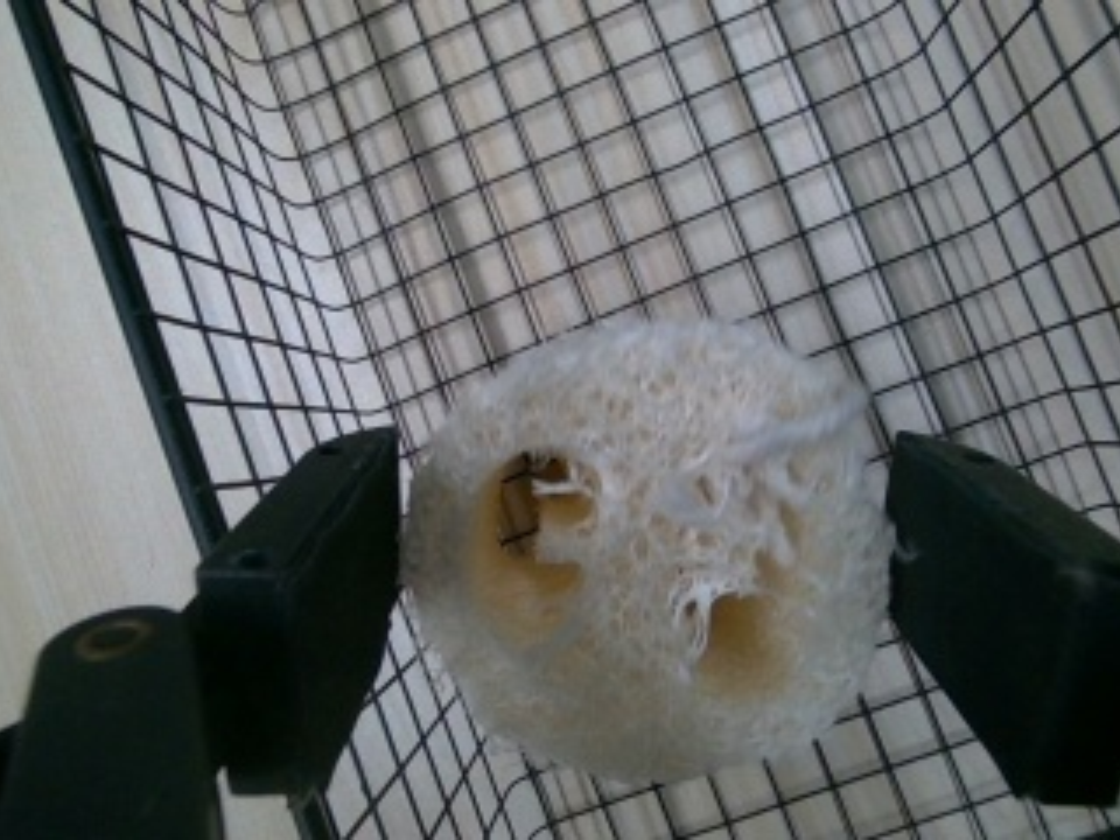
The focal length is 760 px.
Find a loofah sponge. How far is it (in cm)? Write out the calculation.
Position in the image: (645, 537)
Opposite edges: (404, 551), (890, 551)
Size in the image = 890 − 404 = 486 px
Real size ≈ 5.9 cm
Depth = focal length × real size ÷ size in the image = 760 × 5.9 ÷ 486 = 9.2 cm
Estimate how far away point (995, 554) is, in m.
0.07
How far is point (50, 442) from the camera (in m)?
0.19
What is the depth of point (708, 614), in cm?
9.1
